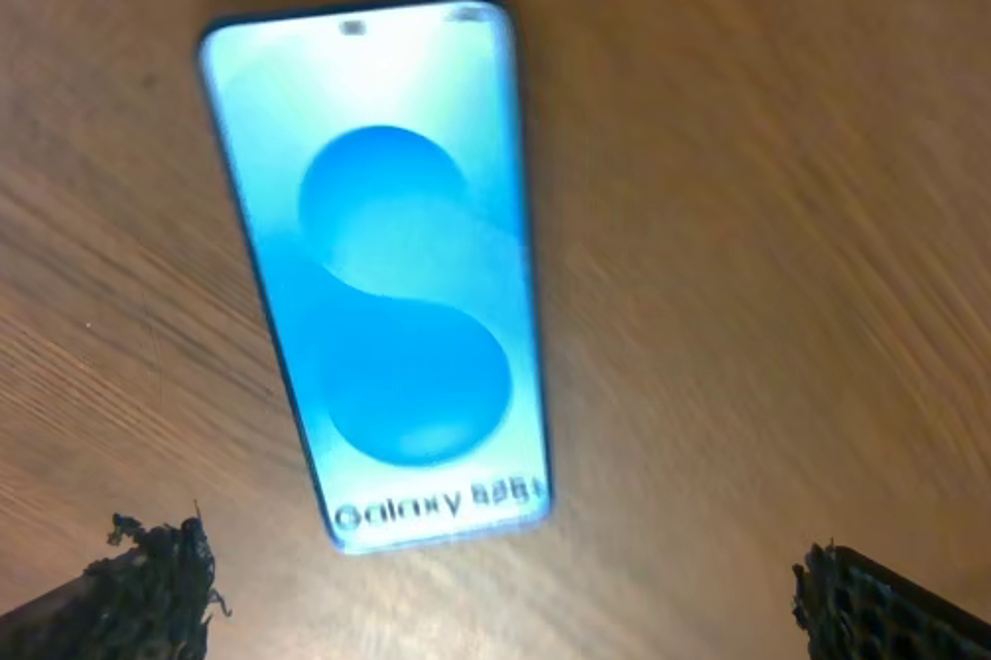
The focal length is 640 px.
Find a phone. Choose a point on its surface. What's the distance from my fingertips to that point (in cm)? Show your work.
Where the fingertips would meet: pixel (512, 576), depth ≈ 9.5 cm
Phone: pixel (367, 105), depth ≈ 15.4 cm
Forward = object depth - fingertip depth = 15.4 - 9.5 = 5.9 cm
Right of the fingertips ≈ -3.6 cm
Down from the fingertips ≈ -9.3 cm
Total distance = √(forward² + right² + down²) = √(5.9² + (-3.6)² + (-9.3)²) = 11.6 cm
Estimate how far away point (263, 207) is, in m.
0.160
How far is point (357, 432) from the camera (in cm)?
18.8
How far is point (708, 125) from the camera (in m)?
0.184
